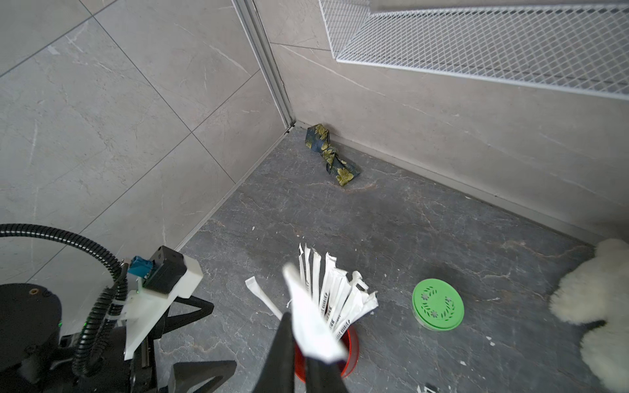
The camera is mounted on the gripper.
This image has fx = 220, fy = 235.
Query: Of the green-lidded jar near (437, 306) and the patterned cloth near (332, 156), which is a longer way from the camera?
(1) the green-lidded jar
(2) the patterned cloth
Result: 2
Query: Of the spot at (184, 200) and the spot at (373, 135), which is a longer way from the camera?
(1) the spot at (184, 200)
(2) the spot at (373, 135)
Result: 1
Query: Of the spot at (67, 64) and the spot at (161, 189), which is a longer way from the camera?
(1) the spot at (67, 64)
(2) the spot at (161, 189)
Result: 2
Query: Of the spot at (247, 207) and the red can near (353, 342), which is a longer way from the camera?
(1) the red can near (353, 342)
(2) the spot at (247, 207)
Result: 2
